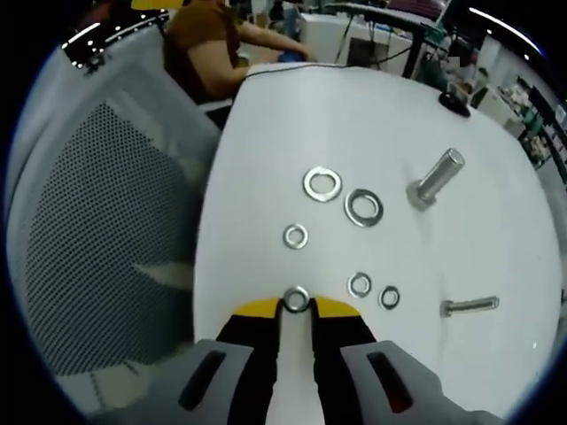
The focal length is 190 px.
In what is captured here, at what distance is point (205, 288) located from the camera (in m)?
0.128

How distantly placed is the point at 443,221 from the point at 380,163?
3.62 inches

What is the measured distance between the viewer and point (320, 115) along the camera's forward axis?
210 millimetres

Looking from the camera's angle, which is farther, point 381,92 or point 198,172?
point 381,92

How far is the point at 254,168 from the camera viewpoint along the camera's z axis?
0.574 ft

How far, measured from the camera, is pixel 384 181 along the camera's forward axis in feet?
0.540

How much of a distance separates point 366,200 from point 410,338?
0.127m

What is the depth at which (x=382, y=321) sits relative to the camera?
0.112 meters

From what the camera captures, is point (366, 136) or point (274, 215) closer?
point (274, 215)

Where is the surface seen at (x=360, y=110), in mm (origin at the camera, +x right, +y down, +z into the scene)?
(98, -147, 218)

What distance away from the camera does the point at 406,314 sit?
0.112 m

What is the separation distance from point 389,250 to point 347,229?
0.040 meters

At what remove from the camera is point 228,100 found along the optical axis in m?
0.432

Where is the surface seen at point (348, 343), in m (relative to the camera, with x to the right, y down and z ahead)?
(0.024, 0.052, 0.061)

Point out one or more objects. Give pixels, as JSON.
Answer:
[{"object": "grey mesh chair", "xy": [116, 240]}]

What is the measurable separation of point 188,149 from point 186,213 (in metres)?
0.068

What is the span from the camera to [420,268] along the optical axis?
12.7 centimetres

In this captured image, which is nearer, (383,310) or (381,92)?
(383,310)
